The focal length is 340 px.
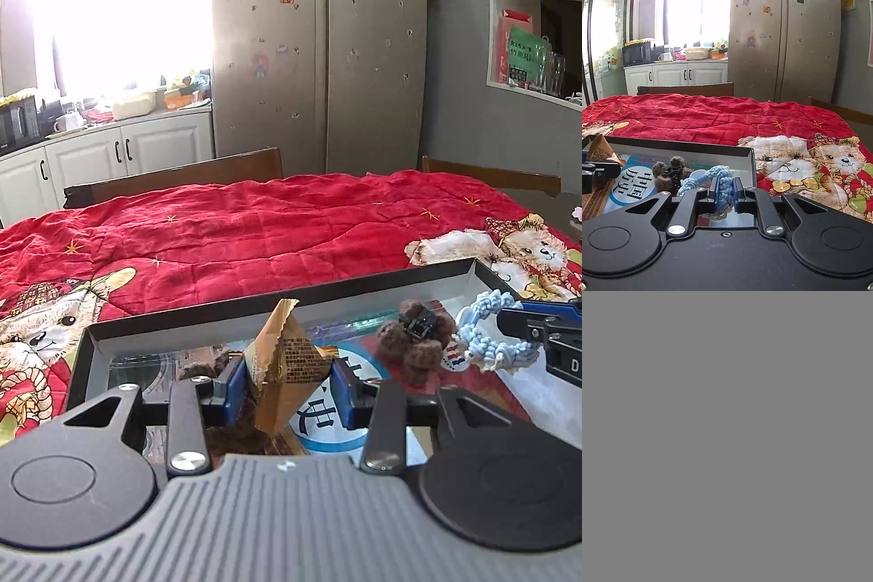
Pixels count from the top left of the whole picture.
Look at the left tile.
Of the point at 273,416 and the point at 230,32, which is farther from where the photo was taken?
the point at 230,32

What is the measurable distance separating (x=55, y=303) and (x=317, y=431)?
0.273 m

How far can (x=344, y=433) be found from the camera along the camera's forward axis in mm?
177

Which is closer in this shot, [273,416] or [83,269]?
[273,416]

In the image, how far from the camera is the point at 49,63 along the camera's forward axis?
49.60 inches

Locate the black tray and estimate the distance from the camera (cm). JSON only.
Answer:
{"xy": [247, 309], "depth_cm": 22.6}

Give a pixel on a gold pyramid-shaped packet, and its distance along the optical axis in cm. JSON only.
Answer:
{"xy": [284, 363], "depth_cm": 13.6}

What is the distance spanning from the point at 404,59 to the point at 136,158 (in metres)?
1.345

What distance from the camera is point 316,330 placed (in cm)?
23.9

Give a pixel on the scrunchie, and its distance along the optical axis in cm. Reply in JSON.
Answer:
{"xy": [489, 340], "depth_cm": 18.0}

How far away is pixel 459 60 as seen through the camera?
1011mm

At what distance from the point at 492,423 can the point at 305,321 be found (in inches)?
6.83

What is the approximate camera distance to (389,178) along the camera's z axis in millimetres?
528

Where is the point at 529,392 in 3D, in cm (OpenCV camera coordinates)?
(17.1, 7.4, 18.6)

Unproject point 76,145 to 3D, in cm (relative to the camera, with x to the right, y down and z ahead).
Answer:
(-108.2, -72.8, 130.8)

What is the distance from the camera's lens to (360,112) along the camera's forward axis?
4.029 ft

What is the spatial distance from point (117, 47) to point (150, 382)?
2.157 metres

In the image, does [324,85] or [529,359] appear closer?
[529,359]

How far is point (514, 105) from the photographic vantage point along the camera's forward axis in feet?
2.797

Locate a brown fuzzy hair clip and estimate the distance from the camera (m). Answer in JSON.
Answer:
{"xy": [416, 343], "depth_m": 0.194}

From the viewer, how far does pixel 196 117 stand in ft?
4.627
